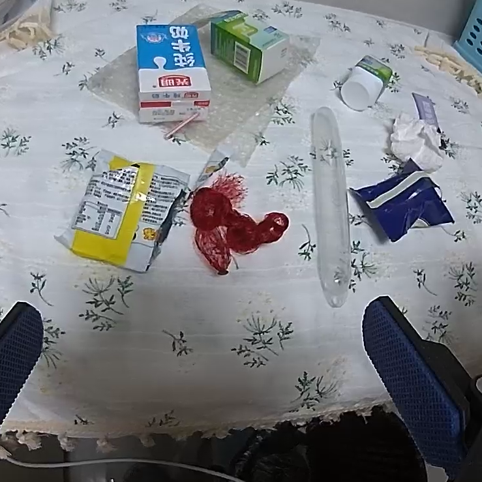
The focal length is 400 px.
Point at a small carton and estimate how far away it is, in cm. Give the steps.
Location: (171, 64)
Endpoints: (138, 73), (206, 71)
Apparent span = sqrt((206 - 138)^2 + (73 - 71)^2) = 68 px
True span: about 6.3 cm
Depth = focal length * true span / apparent span = 400 * 6.3 / 68 = 37.1 cm
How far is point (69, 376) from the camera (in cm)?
24.1
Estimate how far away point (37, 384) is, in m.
0.234
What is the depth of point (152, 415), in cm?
24.1
